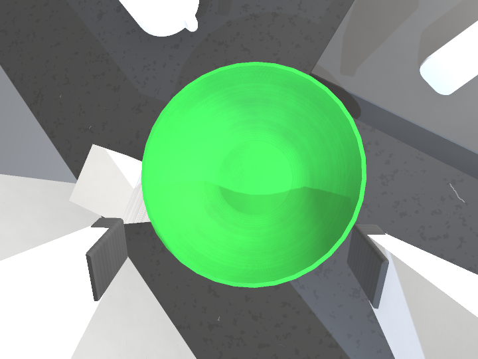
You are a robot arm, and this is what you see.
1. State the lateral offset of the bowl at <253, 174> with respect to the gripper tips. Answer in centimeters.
That's 1.3 cm to the right.
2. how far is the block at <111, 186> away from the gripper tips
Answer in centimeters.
Something like 16.1 cm.
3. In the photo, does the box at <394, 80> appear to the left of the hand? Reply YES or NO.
NO
